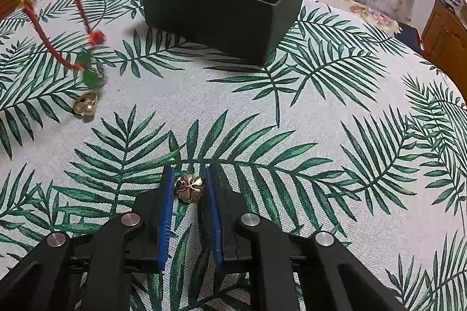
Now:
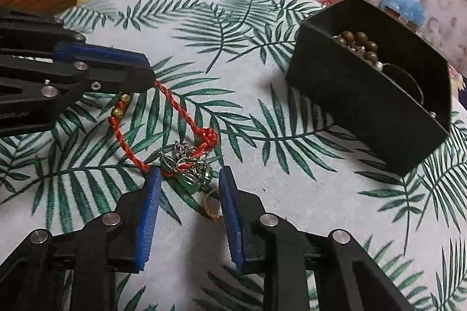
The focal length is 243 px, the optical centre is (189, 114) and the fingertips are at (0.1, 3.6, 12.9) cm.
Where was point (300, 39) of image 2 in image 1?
out of view
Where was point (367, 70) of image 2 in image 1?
out of view
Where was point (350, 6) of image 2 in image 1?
out of view
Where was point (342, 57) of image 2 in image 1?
out of view
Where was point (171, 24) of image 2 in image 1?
[69, 12]
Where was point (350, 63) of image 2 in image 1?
out of view
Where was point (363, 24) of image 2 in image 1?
out of view
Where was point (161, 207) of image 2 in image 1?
[47, 115]
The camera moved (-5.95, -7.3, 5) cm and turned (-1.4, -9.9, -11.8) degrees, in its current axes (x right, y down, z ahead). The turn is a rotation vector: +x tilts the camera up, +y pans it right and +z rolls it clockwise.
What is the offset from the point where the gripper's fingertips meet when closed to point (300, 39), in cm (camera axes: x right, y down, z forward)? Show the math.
Match in image 1: out of view, so can't triangulate
Estimated depth ≈ 14.8 cm
Right of the camera ≈ 7.6 cm
Down from the camera ≈ -5.2 cm
From the fingertips = (right, down, depth) - fingertips = (7.6, -5.2, 14.8) - (0.1, 3.6, 12.9) = (7.5, -8.8, 1.9) cm
Is that point where the fingertips would close? no
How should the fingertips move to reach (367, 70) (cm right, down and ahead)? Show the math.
Match in image 1: out of view, so can't triangulate
Estimated depth ≈ 11.6 cm
Right of the camera ≈ 10.8 cm
Down from the camera ≈ -2.7 cm
From the fingertips = (right, down, depth) - fingertips = (10.8, -2.7, 11.6) - (0.1, 3.6, 12.9) = (10.7, -6.3, -1.3) cm
Is that point where the fingertips would close? no
